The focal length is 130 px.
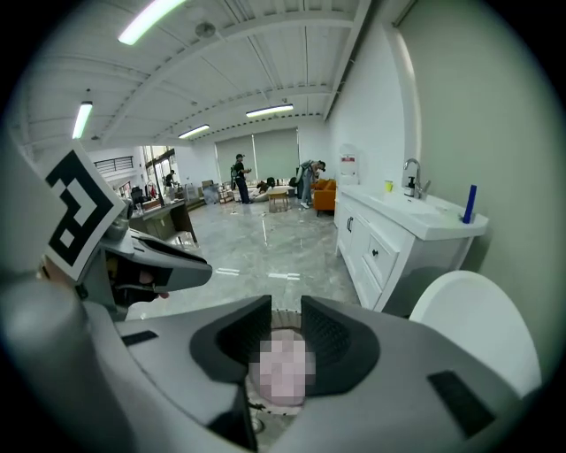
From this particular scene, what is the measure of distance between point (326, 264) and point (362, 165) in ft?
4.950

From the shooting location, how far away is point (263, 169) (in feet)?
16.524

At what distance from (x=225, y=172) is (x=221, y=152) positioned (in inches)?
32.30

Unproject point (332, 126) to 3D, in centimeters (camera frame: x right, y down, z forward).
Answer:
(138.9, -299.0, 314.4)

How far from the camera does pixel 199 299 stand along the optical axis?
40.49 inches

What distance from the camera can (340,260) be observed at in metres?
1.424

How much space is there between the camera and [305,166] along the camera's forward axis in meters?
3.294

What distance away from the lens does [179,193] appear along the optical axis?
5275mm

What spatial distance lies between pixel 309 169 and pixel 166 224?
3367mm

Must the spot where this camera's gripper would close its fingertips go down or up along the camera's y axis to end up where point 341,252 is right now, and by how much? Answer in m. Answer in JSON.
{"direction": "down", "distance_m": 0.158}

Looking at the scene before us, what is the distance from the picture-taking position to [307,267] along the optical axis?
1385 mm

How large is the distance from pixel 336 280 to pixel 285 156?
16.285 ft

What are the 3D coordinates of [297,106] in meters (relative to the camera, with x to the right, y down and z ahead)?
(0.396, -3.765, 3.170)

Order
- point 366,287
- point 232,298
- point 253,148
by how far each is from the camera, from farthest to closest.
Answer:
point 253,148 → point 232,298 → point 366,287

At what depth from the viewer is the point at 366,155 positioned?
1496 mm

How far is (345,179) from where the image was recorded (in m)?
1.897

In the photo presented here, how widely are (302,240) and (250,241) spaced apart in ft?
2.614

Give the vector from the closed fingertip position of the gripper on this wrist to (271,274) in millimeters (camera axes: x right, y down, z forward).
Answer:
(-121, 394, 1224)

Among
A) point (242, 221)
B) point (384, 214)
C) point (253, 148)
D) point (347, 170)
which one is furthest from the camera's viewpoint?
point (253, 148)

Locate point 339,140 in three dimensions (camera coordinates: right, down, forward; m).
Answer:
(1.308, -2.178, 2.713)

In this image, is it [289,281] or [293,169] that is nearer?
[289,281]

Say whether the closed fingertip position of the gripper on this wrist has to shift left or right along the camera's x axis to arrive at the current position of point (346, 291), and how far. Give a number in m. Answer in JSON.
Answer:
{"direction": "right", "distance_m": 0.537}

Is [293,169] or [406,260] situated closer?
[406,260]

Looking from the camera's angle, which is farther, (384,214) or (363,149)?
(363,149)

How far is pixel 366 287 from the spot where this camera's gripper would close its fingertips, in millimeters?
808

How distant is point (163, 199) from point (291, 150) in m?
4.604

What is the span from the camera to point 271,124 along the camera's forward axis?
13.778 feet
